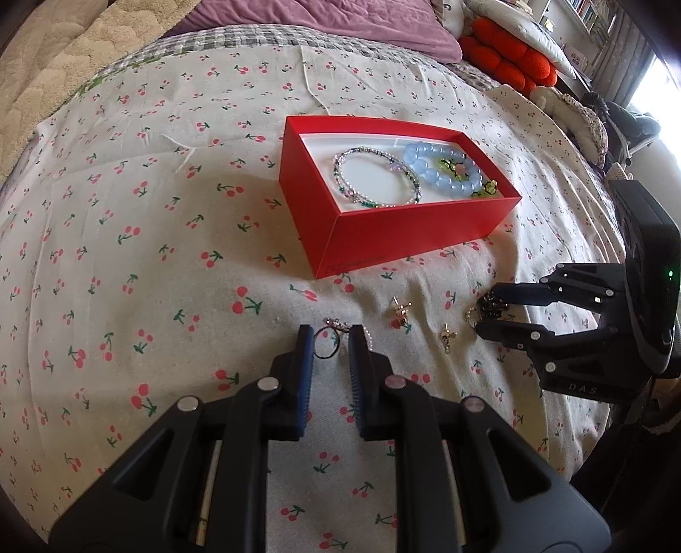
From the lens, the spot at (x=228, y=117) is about 20.7 cm away.
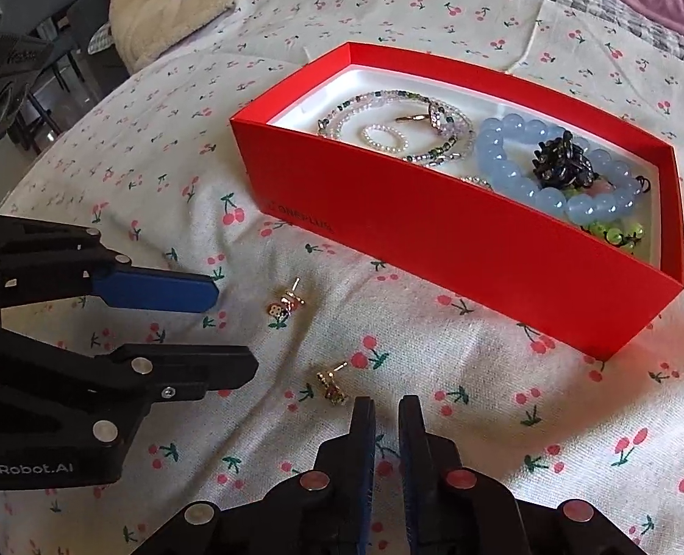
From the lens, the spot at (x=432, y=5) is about 29.5 cm away.
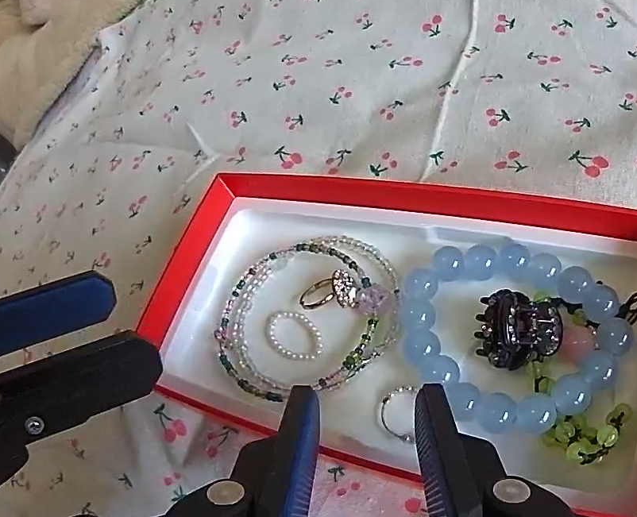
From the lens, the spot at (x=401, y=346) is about 15.5 cm away.
